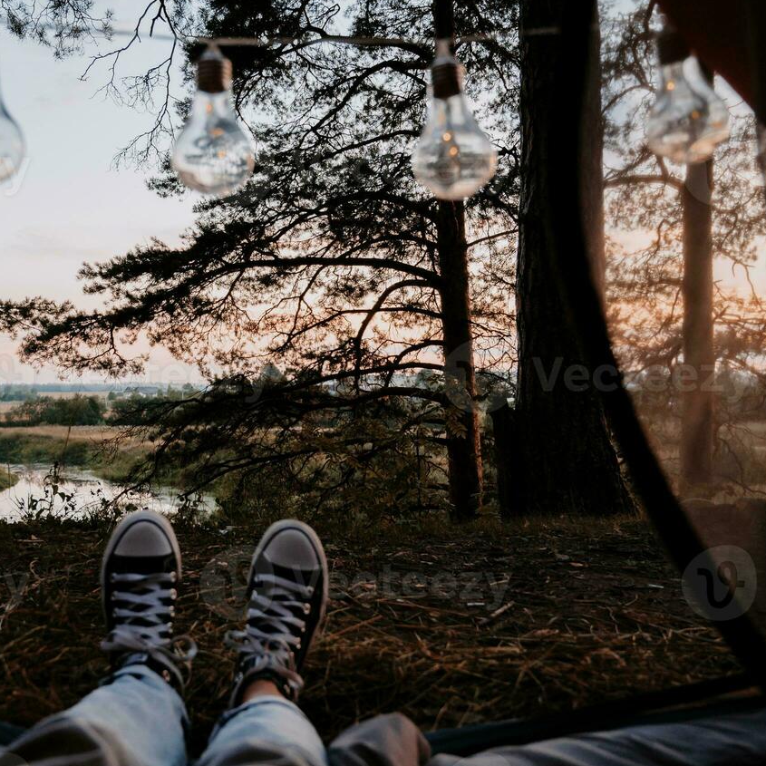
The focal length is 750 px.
Input: When you look at this photo, can you tell me which of the two, the canvas sneaker at (282, 608) or pixel (749, 156), is positioned farther away from the camera that took it? Reply in plain English.
Output: Between the canvas sneaker at (282, 608) and pixel (749, 156), the greater distance from the camera belongs to the canvas sneaker at (282, 608).
Input: how far apart the light blue jeans at (165, 732) and pixel (683, 242)
Reply in plain English.
Output: The segment joining the light blue jeans at (165, 732) and pixel (683, 242) has a length of 73.3 cm.
Input: Could you tell me how far apart pixel (749, 156) and the canvas sneaker at (282, 608) really are? Reply in plain English.
Output: The distance from pixel (749, 156) to the canvas sneaker at (282, 608) is 76.1 cm.
Input: how far away is pixel (721, 63) from the camera in this shot
Reply in plain English.
Output: The range from the camera to pixel (721, 63) is 72.1 cm.
